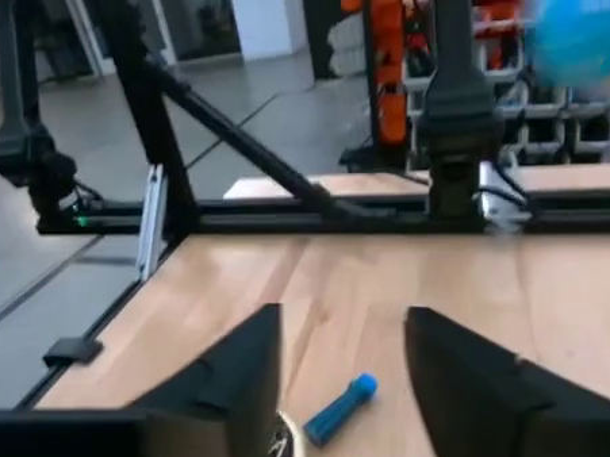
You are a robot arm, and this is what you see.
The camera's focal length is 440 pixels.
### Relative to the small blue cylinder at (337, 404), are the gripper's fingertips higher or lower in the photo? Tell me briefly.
In the photo, the gripper's fingertips appear higher than the small blue cylinder at (337, 404).

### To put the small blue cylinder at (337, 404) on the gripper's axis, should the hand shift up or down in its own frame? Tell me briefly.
Shift down.

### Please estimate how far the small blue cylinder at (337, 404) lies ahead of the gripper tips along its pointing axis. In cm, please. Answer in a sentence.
Depth-wise, along the approach, the small blue cylinder at (337, 404) lies in front of the fingers by 16.0 cm.

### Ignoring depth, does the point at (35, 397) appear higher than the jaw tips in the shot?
No.

